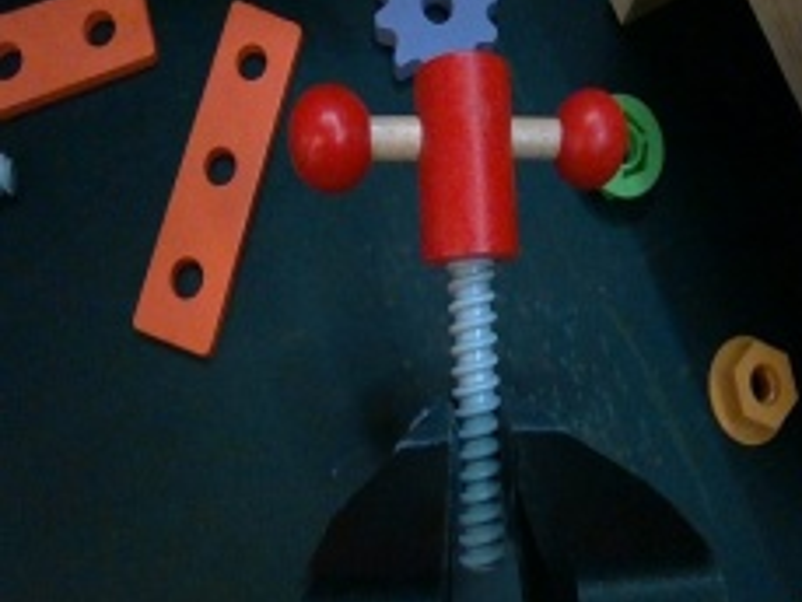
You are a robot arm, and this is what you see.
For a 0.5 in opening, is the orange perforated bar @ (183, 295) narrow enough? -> No
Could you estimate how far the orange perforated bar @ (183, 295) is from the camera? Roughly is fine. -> About 21 cm from the camera.
